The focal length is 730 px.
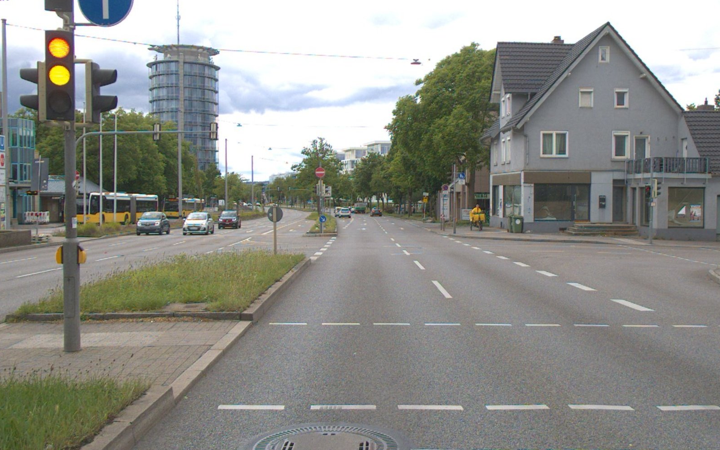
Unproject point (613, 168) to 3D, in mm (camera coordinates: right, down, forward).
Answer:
(15310, -3241, 43419)

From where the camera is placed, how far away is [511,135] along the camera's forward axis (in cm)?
4734

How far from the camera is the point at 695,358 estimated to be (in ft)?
25.5

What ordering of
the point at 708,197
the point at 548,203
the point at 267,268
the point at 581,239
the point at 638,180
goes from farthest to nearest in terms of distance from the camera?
the point at 548,203 > the point at 638,180 > the point at 708,197 > the point at 581,239 > the point at 267,268

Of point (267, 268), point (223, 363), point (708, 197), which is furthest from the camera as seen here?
point (708, 197)

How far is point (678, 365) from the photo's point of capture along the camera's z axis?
24.3 ft

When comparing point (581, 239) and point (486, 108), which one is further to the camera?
point (486, 108)

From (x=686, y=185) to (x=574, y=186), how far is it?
6.55 m

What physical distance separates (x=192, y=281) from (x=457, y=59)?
174 ft

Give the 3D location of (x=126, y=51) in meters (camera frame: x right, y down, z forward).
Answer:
(-2.48, -1.76, 7.82)

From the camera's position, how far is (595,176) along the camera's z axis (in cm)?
4346

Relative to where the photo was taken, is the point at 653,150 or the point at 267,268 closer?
the point at 267,268

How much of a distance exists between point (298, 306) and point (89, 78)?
5097mm

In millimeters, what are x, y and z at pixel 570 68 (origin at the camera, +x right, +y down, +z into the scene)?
(12443, -8843, 42631)

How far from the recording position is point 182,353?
7643 mm

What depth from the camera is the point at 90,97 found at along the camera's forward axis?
24.6 feet

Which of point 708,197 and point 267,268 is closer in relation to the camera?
point 267,268

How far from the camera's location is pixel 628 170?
4340 cm

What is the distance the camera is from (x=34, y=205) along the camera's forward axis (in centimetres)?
6798

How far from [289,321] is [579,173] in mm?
36465

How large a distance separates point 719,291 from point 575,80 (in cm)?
3078

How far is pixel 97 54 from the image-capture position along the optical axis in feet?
25.1

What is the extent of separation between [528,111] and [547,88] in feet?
5.50
